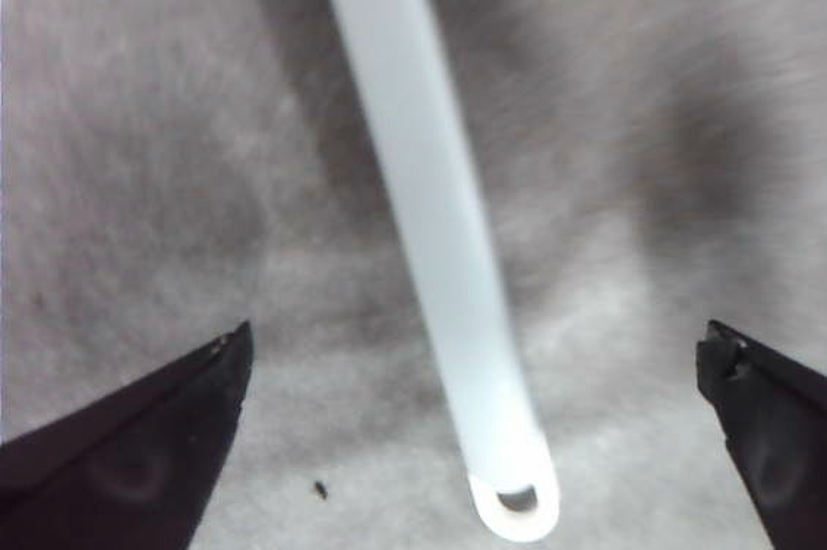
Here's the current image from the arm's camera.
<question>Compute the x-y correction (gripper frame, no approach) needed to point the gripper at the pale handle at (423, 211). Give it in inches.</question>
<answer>0.5 in to the left, 0.8 in up</answer>
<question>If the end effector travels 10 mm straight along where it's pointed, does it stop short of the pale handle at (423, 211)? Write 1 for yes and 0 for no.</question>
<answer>1</answer>
